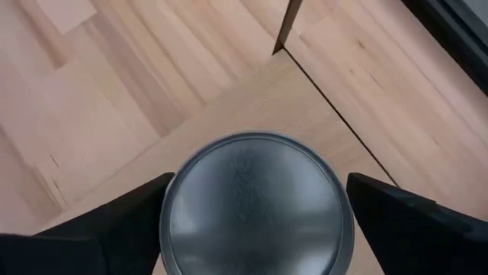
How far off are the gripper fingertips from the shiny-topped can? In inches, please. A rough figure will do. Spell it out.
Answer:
One inch.
